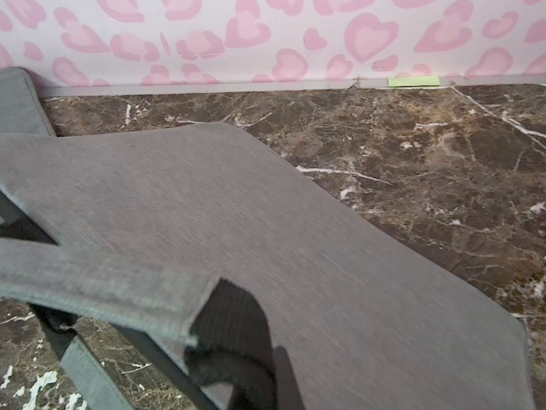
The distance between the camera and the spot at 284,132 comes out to 47 centimeters.
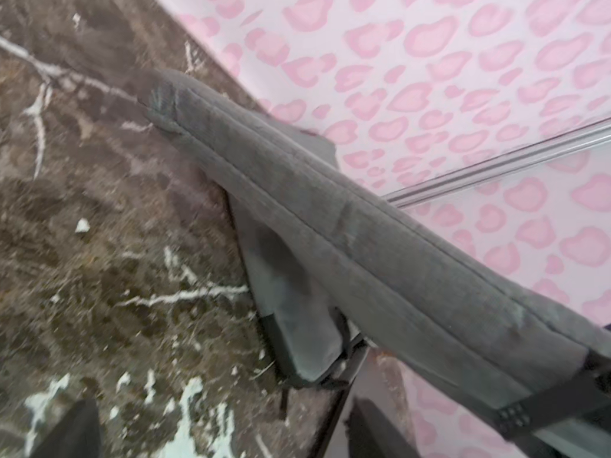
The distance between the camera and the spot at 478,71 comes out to 69 centimeters.
